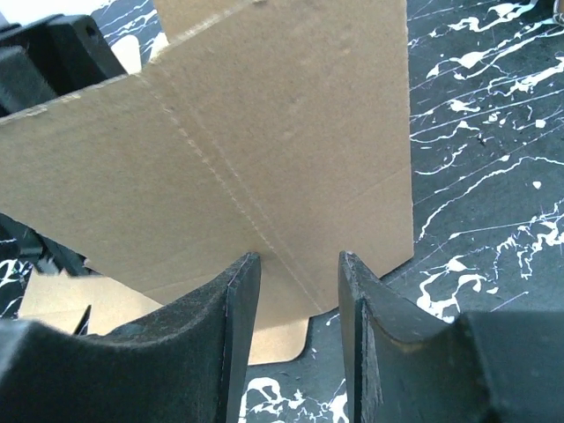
The photo places the surface at (343, 147) at a depth of 13.3 cm.
The estimated depth of the surface at (438, 22) from the camera is 31.9 cm.
The camera's distance to the surface at (470, 144) comes out to 25.3 cm.
The camera's distance to the surface at (104, 18) comes out to 53.4 cm.
The surface at (106, 149) appears at a camera distance of 10.7 cm.
Seen from the camera, the surface at (43, 156) lies at a depth of 10.6 cm.
The actual distance between the surface at (106, 149) and the surface at (343, 147) is close to 7.4 cm.
The surface at (332, 397) appears at a camera distance of 20.8 cm.
